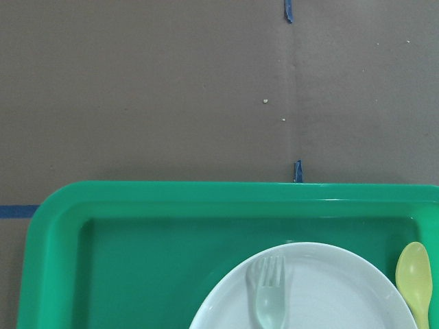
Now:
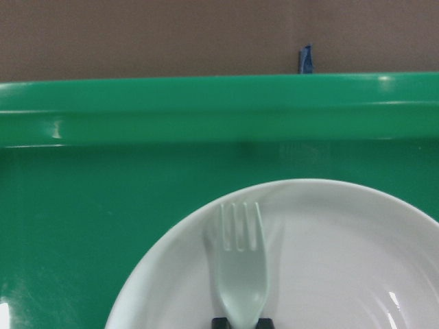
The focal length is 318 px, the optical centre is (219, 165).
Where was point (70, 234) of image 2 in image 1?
[148, 278]
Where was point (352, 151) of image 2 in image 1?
[327, 224]
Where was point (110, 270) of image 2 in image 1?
[174, 304]
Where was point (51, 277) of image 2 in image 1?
[131, 311]
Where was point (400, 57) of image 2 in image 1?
[351, 169]
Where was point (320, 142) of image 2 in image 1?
[309, 218]
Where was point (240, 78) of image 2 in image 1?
[271, 183]
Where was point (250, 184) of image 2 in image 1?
[267, 244]
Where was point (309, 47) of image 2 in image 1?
[300, 161]
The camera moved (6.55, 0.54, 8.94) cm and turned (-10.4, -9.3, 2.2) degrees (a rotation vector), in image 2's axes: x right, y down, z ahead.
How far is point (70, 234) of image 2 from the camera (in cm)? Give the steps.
Same point in image 1: (148, 278)
Lens distortion: small
Corrected for the turn = (148, 278) rotated by (10.4, 9.3, -2.2) degrees = (206, 216)
Shift in x = 206 - 70 = 136 px
Pixels from centre = 206 - 219 = -13 px
Depth = (focal length · move right - pixels from centre · move ahead) / shift = (318 · 6.55 - (-13) · 8.94) / 136 = (2082.9 - (-116.22)) / 136 = 2199.12 / 136 = 16.2 cm
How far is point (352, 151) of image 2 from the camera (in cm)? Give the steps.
Same point in image 1: (327, 224)
Lens distortion: small
Corrected for the turn = (327, 224) rotated by (10.4, 9.3, -2.2) degrees = (387, 162)
Shift in x = 387 - 352 = 35 px
Pixels from centre = 387 - 219 = 168 px
Depth = (focal length · move right - pixels from centre · move ahead) / shift = (318 · 6.55 - 168 · 8.94) / 35 = (2082.9 - 1501.92) / 35 = 580.98 / 35 = 16.6 cm
